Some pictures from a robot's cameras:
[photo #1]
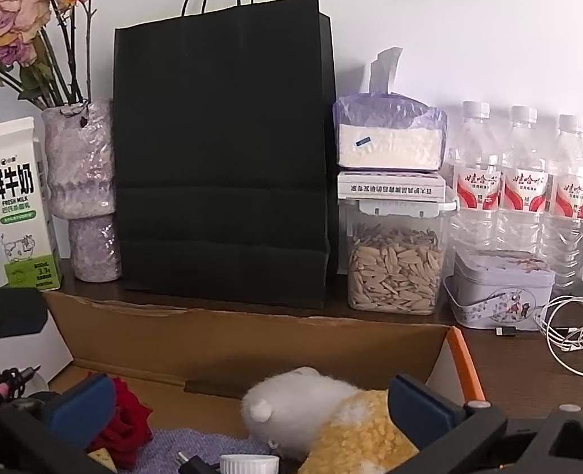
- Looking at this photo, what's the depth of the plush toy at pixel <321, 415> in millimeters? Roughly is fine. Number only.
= 210
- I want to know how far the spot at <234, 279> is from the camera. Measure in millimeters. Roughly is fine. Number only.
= 462
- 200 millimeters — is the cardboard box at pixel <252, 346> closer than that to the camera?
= no
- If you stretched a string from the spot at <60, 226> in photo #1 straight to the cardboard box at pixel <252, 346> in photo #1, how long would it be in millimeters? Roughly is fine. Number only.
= 396
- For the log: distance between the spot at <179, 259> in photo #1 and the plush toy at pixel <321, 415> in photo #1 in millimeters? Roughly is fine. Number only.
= 309
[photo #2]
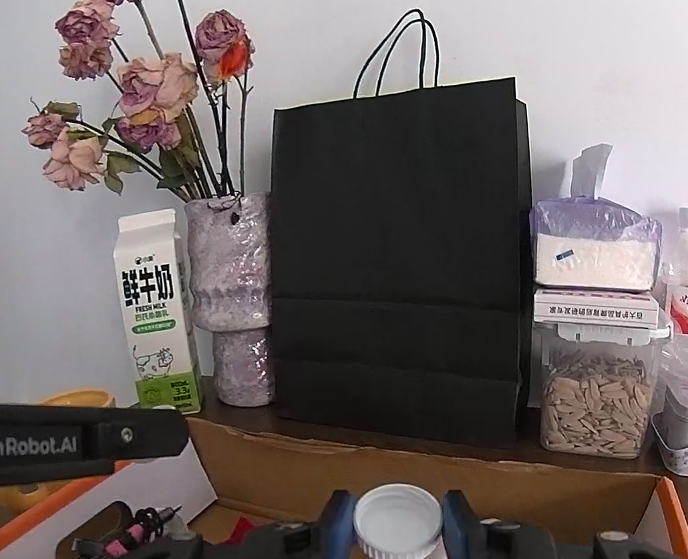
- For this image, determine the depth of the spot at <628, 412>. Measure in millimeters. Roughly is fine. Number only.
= 353
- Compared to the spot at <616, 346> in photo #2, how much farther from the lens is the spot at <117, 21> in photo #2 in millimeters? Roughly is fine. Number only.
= 365
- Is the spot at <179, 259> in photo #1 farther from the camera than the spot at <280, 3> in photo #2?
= no
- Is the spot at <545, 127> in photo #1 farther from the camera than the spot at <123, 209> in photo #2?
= no
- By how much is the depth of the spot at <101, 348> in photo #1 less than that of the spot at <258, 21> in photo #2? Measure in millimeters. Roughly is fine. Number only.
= 290
